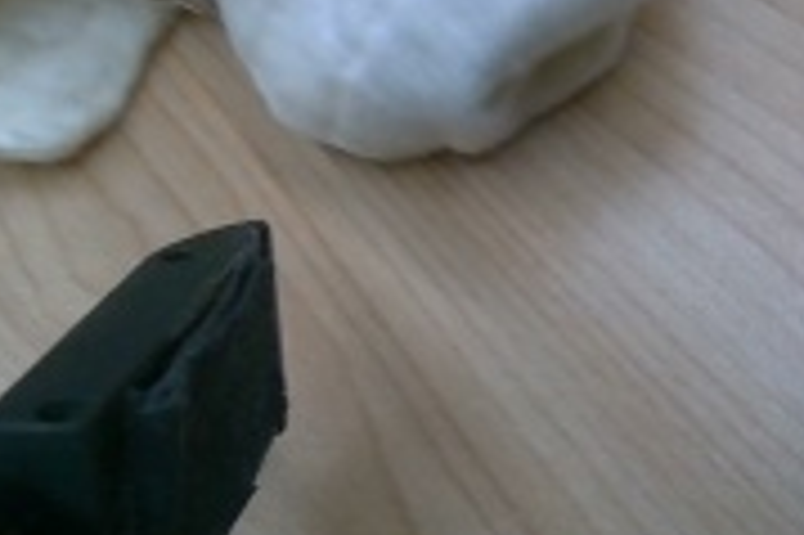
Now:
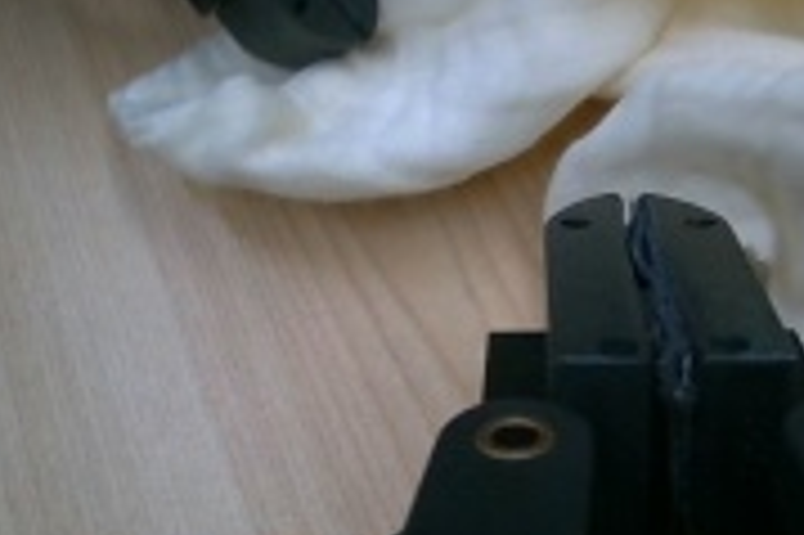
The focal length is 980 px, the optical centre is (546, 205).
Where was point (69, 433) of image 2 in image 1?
out of view
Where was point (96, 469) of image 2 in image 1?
out of view
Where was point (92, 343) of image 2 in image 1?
out of view
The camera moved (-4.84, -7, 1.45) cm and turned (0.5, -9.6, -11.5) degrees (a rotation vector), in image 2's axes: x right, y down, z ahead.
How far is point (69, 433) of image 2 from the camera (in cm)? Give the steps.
Match in image 1: out of view, so can't triangulate
Depth ≈ 14.8 cm
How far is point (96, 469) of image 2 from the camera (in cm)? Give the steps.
Match in image 1: out of view, so can't triangulate
Depth ≈ 14.4 cm
